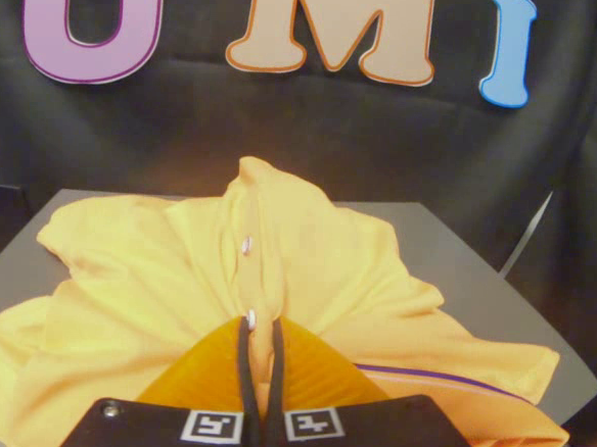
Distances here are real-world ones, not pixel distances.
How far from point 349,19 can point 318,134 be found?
0.207 metres

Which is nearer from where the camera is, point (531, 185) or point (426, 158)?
point (426, 158)

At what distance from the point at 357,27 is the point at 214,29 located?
0.202 metres

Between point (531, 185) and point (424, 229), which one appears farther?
point (531, 185)

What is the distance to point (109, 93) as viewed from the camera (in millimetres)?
416

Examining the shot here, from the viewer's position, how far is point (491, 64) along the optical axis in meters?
0.461

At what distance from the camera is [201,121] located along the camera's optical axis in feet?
1.527

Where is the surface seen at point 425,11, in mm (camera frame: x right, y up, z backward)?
(207, 359, -385)

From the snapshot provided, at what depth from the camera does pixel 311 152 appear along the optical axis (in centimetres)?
51.7

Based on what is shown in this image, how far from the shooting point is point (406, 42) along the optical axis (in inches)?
16.34

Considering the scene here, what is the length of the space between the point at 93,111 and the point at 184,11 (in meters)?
0.233

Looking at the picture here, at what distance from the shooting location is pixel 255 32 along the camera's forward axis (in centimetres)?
37.4

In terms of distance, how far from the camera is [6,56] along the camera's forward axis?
33.0cm

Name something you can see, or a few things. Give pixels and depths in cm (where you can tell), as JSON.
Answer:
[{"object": "yellow shirt", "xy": [177, 288]}, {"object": "grey counter", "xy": [473, 278], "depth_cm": 23.8}]

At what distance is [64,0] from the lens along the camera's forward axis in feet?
0.970

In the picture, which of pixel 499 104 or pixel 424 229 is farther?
pixel 499 104

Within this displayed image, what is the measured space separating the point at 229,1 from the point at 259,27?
0.060m

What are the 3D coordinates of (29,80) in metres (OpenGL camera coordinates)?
(-0.447, 0.263, -0.372)
